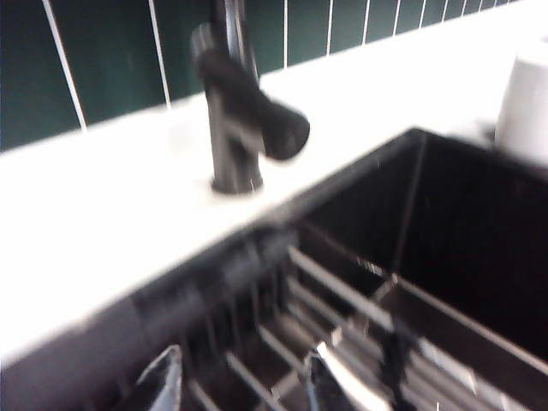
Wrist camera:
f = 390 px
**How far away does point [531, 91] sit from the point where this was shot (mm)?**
~385 millimeters

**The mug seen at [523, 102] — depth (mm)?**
~396 millimeters

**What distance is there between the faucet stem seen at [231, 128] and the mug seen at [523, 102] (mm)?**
~303 millimeters

